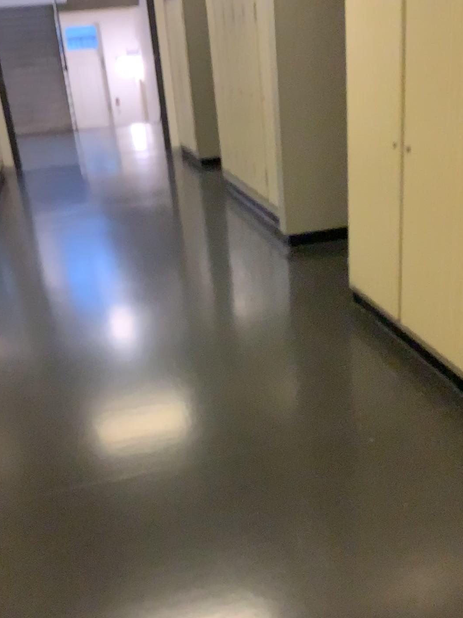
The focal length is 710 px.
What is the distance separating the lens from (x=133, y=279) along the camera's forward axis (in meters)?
4.65

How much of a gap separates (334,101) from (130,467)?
3.26 meters

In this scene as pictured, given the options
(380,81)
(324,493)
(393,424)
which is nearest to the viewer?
(324,493)

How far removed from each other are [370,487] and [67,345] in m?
1.97

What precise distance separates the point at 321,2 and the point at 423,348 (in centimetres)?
265

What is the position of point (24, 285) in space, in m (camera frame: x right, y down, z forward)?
(-1.36, -0.15, 4.70)

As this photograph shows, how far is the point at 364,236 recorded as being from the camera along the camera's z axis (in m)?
3.59

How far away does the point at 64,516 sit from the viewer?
93.1 inches

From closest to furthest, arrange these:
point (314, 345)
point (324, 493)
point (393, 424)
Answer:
1. point (324, 493)
2. point (393, 424)
3. point (314, 345)

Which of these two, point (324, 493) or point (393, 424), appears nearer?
point (324, 493)

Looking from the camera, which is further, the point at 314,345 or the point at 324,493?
the point at 314,345

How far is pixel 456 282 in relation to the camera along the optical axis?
275 centimetres

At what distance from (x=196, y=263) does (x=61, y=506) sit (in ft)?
8.67

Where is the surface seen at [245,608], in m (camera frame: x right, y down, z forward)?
(0.04, 0.82, 1.91)

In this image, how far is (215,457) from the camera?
2.62 metres

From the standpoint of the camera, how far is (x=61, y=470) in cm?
263

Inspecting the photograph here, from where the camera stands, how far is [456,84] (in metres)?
2.54

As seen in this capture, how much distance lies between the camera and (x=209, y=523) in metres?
2.27

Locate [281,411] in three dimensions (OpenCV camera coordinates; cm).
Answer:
(21, 42, 291)

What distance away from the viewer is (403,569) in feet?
6.50

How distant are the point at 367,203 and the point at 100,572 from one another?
2.19m

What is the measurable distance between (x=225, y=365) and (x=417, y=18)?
5.54 feet
